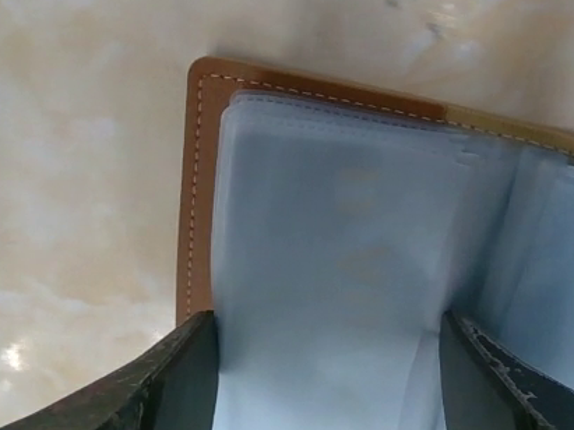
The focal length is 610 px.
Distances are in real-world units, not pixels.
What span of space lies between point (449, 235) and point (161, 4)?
84 millimetres

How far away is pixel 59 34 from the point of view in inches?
6.12

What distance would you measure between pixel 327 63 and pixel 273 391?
8.3 cm

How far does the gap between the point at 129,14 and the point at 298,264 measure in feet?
0.231

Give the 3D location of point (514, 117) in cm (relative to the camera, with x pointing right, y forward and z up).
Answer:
(4.9, 12.5, 2.1)

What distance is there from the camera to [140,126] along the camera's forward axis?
0.157m

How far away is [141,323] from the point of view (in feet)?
0.597

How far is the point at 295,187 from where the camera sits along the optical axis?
13.6 centimetres

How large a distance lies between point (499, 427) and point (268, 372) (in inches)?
2.97

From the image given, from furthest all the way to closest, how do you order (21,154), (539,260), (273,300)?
(21,154)
(273,300)
(539,260)

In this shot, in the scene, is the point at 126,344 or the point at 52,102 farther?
the point at 126,344

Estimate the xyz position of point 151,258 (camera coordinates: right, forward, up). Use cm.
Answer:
(-3.7, 17.2, -1.2)

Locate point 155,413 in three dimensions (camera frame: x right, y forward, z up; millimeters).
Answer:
(-19, 91, -30)

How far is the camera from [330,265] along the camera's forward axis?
14.0 cm

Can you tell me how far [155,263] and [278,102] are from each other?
0.208ft

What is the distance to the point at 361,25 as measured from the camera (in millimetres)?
129

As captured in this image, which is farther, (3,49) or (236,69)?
(3,49)

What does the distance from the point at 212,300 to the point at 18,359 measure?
90 millimetres

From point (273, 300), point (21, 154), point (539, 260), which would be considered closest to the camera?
point (539, 260)

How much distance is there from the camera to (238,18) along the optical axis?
0.454 ft

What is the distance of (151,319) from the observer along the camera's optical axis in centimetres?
18.0

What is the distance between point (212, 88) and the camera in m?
0.146

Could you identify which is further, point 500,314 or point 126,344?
point 126,344
